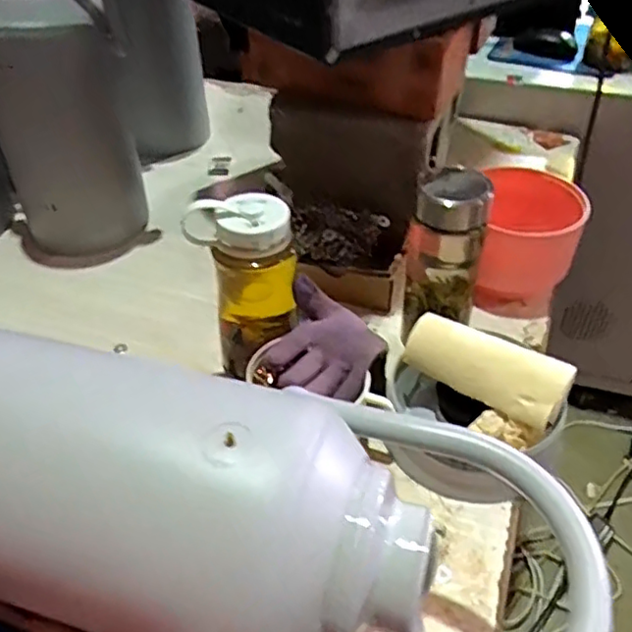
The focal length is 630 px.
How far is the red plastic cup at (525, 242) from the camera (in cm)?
74.3
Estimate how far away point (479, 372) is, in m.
0.542
